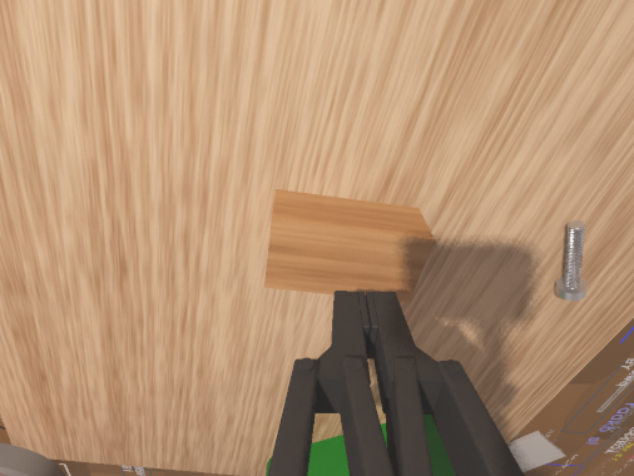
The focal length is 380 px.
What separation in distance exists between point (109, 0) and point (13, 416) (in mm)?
320

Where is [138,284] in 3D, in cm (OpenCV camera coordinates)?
(-10.7, 2.8, 22.5)

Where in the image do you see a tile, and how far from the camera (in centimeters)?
[534,451], 34.2 centimeters

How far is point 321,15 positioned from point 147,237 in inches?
5.55

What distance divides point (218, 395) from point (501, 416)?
0.233m

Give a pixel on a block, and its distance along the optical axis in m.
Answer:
(345,246), 0.176 m

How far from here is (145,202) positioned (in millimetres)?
194

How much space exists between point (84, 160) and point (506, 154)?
0.205 m

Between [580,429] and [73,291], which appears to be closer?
[73,291]

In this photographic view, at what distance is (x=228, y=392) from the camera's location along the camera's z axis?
0.939 feet

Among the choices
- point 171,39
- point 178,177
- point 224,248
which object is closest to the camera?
point 171,39

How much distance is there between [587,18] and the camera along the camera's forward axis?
0.500 feet

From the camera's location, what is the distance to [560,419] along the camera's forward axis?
0.319 metres

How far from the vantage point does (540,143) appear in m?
0.181

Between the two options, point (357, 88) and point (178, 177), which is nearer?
point (357, 88)

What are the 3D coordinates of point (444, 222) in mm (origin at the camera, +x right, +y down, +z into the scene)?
(69, -9, 205)

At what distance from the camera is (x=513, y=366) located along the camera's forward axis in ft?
0.909

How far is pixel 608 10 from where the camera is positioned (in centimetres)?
15.1

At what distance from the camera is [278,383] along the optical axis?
0.925 feet

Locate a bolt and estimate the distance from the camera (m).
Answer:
(573, 257), 0.208 m
